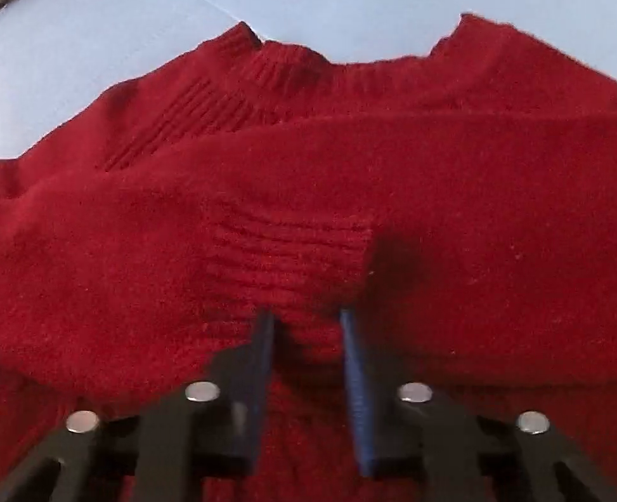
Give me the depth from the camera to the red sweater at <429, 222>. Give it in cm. Approx. 13.8 cm.
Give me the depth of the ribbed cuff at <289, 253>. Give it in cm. Approx. 12.4 cm.
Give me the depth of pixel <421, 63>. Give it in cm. Approx. 19.0 cm.
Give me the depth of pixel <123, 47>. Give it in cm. Approx. 27.1 cm.
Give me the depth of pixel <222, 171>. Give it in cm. Approx. 15.8 cm.
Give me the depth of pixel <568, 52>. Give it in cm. Approx. 19.1 cm.
